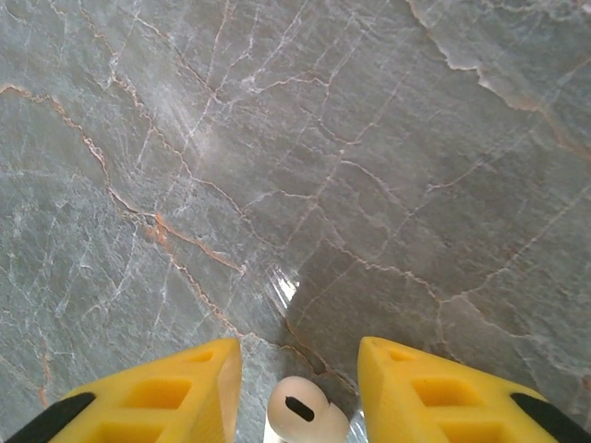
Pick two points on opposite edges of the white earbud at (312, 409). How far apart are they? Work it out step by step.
Actual size ≈ 2.0 cm
Opposite edges: (267, 409), (340, 409)
Size in pixels = 340 - 267 = 73 px
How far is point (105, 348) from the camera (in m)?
0.135
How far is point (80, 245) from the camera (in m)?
0.139
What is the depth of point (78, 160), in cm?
13.7
